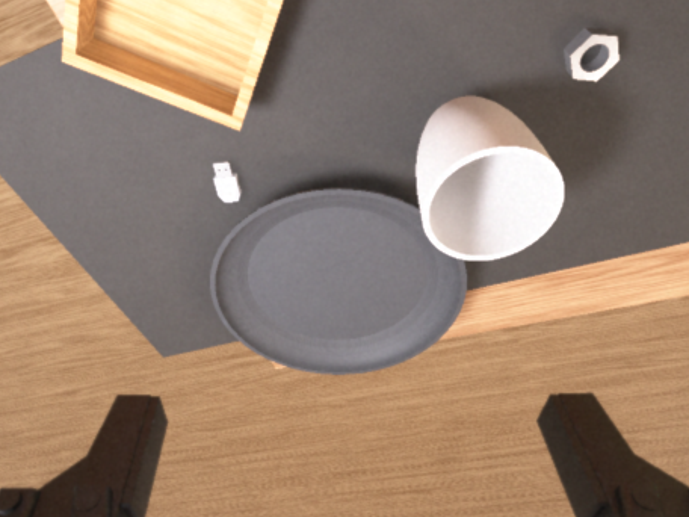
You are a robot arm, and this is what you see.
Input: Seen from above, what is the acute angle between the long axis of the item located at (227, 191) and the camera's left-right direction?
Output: 85 deg
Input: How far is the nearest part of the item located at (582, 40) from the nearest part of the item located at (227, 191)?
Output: 23.5 cm
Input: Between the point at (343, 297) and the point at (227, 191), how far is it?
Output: 14.8 cm
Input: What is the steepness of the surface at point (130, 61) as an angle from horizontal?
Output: 89 deg
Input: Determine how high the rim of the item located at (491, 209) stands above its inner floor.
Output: 9.0 cm
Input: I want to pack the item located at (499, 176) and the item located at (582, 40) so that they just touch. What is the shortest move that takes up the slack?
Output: 4.0 cm
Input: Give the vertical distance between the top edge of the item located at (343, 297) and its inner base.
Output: 2.1 cm
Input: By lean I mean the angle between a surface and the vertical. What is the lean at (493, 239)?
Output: 1 deg
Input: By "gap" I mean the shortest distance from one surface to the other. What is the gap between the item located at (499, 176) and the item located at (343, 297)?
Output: 1.8 cm
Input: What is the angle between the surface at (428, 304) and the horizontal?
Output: 27 deg
